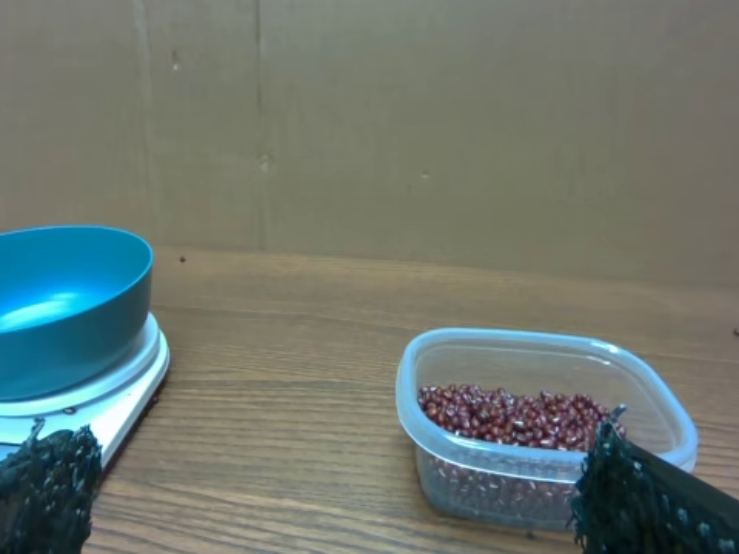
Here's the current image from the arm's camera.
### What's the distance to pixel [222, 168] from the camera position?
About 59.5 centimeters

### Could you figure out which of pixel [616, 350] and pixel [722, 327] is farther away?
Pixel [722, 327]

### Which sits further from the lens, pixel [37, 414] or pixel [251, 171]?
Pixel [251, 171]

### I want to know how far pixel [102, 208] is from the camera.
About 62.9 centimeters

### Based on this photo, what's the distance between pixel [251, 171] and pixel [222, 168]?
About 3.6 centimeters

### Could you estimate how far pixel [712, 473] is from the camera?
About 34.3 centimeters

